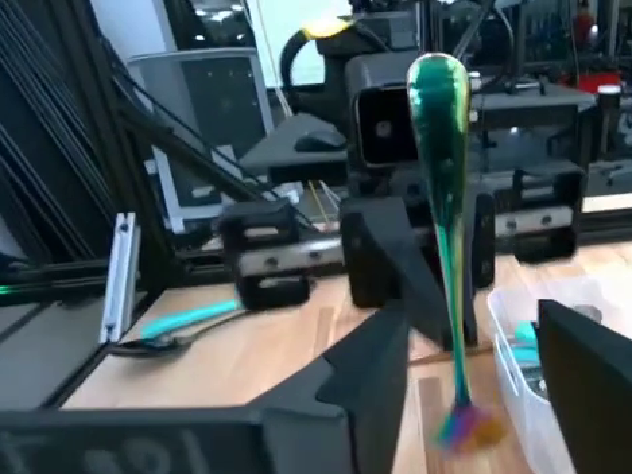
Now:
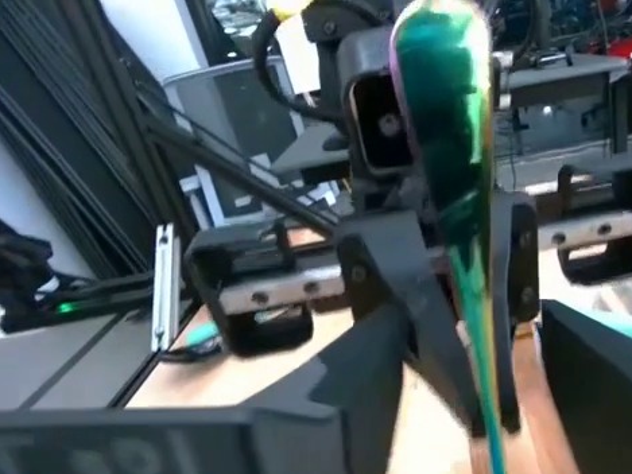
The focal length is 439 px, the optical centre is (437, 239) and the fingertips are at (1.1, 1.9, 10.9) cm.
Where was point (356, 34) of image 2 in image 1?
[363, 56]
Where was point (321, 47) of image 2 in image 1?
[327, 60]
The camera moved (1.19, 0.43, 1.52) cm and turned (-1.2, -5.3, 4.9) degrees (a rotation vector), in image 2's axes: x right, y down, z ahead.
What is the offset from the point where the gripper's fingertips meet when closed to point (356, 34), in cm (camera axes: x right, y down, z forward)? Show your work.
Same point in image 1: (363, 56)
Lens distortion: small
Without the rotation = (363, 56) rotated by (1.2, 5.3, -4.9) degrees = (388, 53)
Disparity in x = 388 - 356 = 32 px
Pixels from centre = 388 - 437 = -49 px
Depth = (focal length · move right - pixels from centre · move ahead) / disparity = (439 · 1.19 - (-49) · 1.52) / 32 = (522.41 - (-74.48)) / 32 = 596.89 / 32 = 18.7 cm
Right of the camera = (x - centre x) · depth / focal length = (356 - 437) · 18.7 / 439 = -3.5 cm
Down from the camera = (y - centre y) · depth / focal length = (34 - 239) · 18.7 / 439 = -8.7 cm
From the fingertips = (right, down, depth) - fingertips = (-3.5, -8.7, 18.7) - (1.1, 1.9, 10.9) = (-4.6, -10.6, 7.8) cm
Is that point where the fingertips would close? no
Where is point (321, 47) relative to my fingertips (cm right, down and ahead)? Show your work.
Same point in image 1: (327, 60)
Lens distortion: small
Without the rotation = (327, 60) rotated by (1.2, 5.3, -4.9) degrees = (354, 61)
Disparity in x = 354 - 321 = 33 px
Pixels from centre = 354 - 437 = -83 px
Depth = (focal length · move right - pixels from centre · move ahead) / disparity = (439 · 1.19 - (-83) · 1.52) / 33 = (522.41 - (-126.16)) / 33 = 648.57 / 33 = 19.7 cm
Right of the camera = (x - centre x) · depth / focal length = (321 - 437) · 19.7 / 439 = -5.2 cm
Down from the camera = (y - centre y) · depth / focal length = (47 - 239) · 19.7 / 439 = -8.6 cm
From the fingertips = (right, down, depth) - fingertips = (-5.2, -8.6, 19.7) - (1.1, 1.9, 10.9) = (-6.3, -10.5, 8.8) cm
Is that point where the fingertips would close? no
